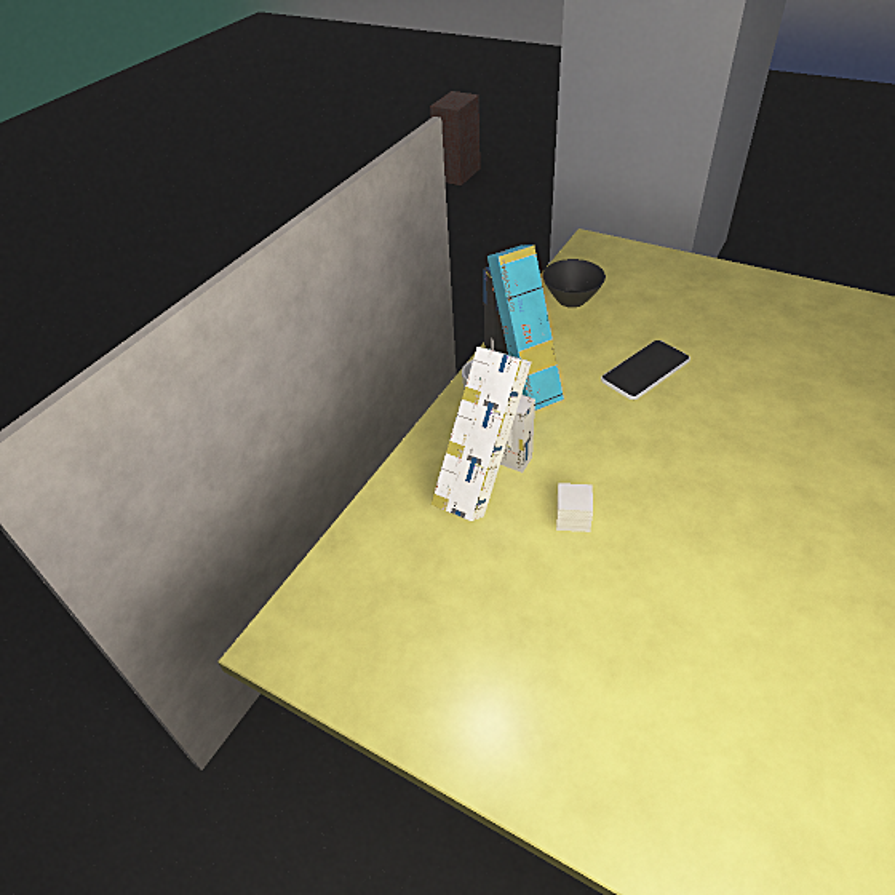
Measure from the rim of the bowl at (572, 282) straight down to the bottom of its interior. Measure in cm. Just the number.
5.2

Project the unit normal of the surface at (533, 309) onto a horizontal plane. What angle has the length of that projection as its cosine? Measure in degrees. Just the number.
25

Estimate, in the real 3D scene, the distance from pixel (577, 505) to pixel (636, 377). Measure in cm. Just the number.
34.4

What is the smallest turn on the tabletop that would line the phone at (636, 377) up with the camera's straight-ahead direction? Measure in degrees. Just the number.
53

